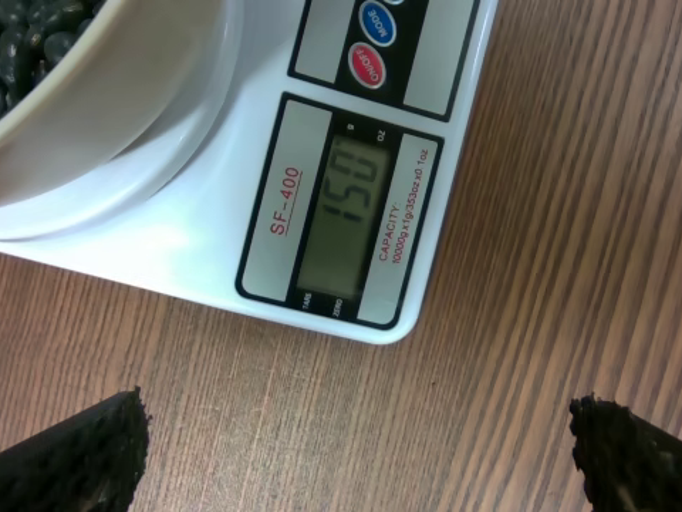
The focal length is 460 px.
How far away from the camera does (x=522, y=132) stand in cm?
16.6

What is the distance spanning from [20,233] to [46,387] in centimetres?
6.9

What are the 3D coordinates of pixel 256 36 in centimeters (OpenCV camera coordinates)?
(-2.7, -7.0, 14.9)

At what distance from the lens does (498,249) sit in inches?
6.63

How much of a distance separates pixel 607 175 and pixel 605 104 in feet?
0.086

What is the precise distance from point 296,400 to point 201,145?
9.7cm

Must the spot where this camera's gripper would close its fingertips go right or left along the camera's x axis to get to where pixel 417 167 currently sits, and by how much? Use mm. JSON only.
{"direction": "right", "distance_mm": 20}

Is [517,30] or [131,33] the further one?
[517,30]

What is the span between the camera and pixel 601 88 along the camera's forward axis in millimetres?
164

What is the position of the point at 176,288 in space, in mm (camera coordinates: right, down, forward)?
(-53, 10, 154)

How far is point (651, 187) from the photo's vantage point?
164 millimetres

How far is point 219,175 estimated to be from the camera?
15.2 centimetres

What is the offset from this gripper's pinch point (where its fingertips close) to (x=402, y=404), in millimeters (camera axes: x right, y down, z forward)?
(18, 22, 78)

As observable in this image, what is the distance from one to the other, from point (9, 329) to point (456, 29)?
7.75 inches

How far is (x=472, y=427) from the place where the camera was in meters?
0.172

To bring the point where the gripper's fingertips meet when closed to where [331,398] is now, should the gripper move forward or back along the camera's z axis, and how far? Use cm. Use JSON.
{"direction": "forward", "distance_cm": 8.0}

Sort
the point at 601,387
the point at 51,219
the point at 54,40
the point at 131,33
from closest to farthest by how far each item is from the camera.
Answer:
the point at 131,33 < the point at 54,40 < the point at 51,219 < the point at 601,387

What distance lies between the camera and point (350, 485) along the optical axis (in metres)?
0.176

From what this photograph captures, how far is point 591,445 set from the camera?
91 mm

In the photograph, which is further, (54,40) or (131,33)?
(54,40)

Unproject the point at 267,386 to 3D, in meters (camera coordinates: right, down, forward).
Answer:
(-0.027, 0.049, 0.176)

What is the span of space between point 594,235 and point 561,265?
0.054 ft

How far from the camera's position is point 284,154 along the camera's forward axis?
0.152 meters

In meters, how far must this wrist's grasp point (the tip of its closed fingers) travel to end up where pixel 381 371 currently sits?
0.079

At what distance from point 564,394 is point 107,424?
0.504 feet

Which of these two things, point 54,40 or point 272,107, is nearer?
point 54,40

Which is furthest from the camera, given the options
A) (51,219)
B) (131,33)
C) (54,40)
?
(51,219)
